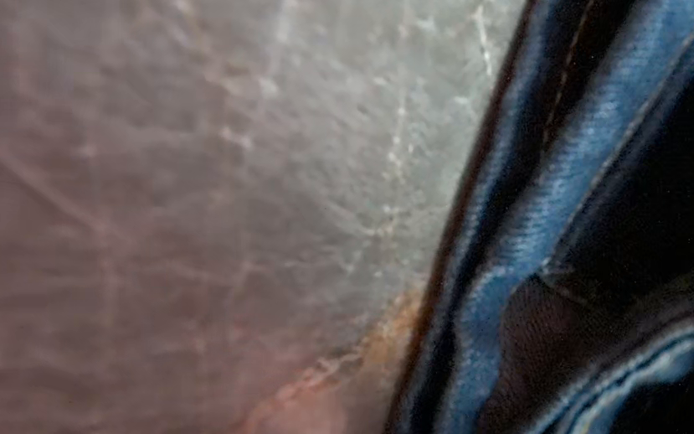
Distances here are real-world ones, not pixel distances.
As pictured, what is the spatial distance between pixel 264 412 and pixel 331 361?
0.42 inches

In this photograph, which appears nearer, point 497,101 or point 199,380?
point 199,380

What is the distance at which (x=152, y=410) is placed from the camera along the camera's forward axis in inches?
2.37

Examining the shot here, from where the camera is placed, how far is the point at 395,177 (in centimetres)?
7.6

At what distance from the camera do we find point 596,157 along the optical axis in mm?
84

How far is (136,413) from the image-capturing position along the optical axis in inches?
2.32

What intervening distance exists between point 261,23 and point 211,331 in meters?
0.030

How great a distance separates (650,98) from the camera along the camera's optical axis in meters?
0.084

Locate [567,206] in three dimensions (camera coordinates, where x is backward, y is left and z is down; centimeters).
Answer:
(-8.5, -3.5, -0.1)

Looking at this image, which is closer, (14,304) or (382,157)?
(14,304)

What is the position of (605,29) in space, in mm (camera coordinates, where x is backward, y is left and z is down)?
(-91, -43, -29)

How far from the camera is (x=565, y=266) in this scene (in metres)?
0.093

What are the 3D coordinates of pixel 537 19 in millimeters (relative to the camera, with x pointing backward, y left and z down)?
(-86, -30, -28)

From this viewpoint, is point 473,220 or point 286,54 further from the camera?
point 473,220

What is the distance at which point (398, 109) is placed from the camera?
74mm

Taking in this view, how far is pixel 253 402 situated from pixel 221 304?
1.4 centimetres

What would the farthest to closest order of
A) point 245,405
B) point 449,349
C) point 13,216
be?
point 449,349
point 245,405
point 13,216

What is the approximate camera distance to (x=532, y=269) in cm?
8.7

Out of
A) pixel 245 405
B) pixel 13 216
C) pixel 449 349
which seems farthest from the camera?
pixel 449 349

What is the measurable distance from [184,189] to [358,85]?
24 mm

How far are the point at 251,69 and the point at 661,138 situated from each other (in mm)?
69

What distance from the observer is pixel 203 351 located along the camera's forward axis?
0.063 metres
